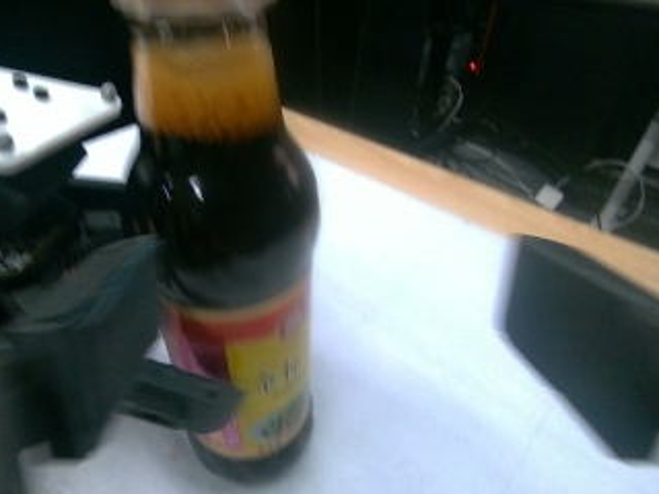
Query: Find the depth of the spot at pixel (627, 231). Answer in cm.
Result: The camera is separated from the spot at pixel (627, 231) by 156.4cm.
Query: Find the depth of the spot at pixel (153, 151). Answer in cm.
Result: The camera is separated from the spot at pixel (153, 151) by 12.3cm.
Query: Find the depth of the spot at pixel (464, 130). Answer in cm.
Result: The camera is separated from the spot at pixel (464, 130) by 195.3cm.
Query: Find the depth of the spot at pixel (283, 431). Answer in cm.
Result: The camera is separated from the spot at pixel (283, 431) by 19.7cm.
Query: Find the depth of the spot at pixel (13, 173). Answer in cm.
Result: The camera is separated from the spot at pixel (13, 173) by 12.8cm.
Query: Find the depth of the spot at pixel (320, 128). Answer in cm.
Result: The camera is separated from the spot at pixel (320, 128) by 58.2cm.
